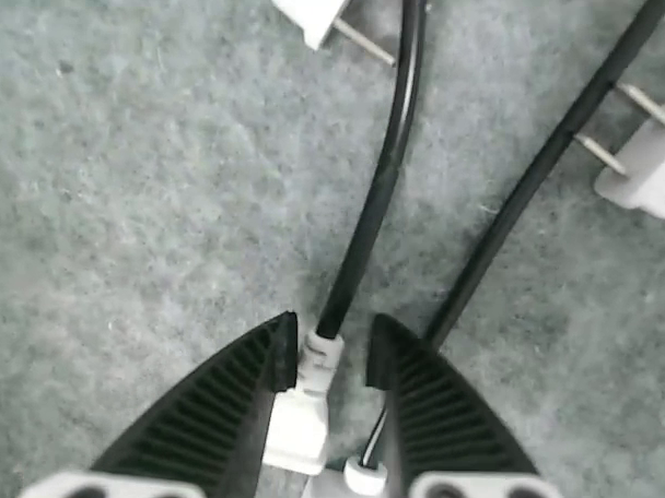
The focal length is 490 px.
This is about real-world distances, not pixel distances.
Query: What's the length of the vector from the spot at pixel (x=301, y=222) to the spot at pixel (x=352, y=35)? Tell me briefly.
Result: About 4.4cm apart.
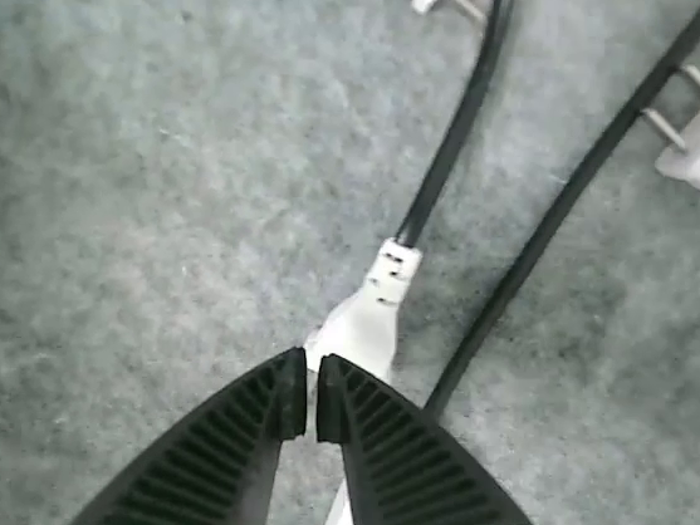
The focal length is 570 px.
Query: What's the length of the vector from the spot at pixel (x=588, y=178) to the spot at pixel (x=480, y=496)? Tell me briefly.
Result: About 9.6cm apart.
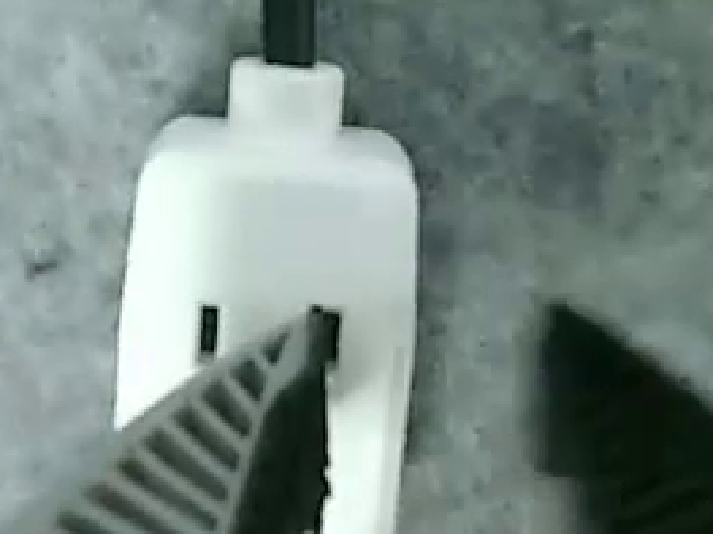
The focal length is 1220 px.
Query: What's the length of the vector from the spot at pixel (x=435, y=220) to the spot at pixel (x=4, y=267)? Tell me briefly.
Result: About 4.8cm apart.
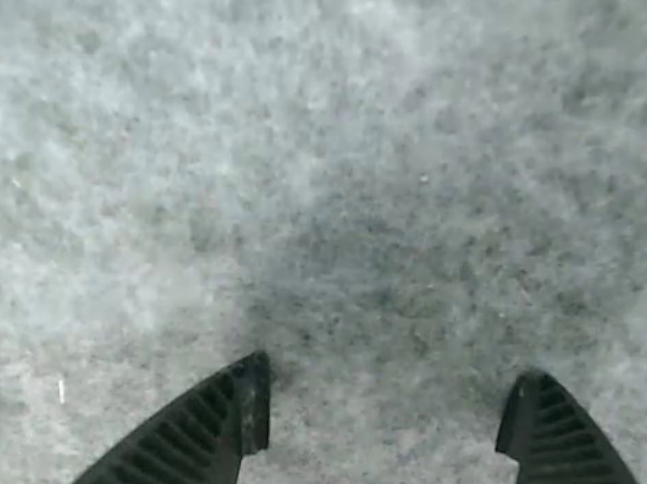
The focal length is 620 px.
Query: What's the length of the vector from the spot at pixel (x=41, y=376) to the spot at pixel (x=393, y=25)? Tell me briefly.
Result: About 9.0cm apart.
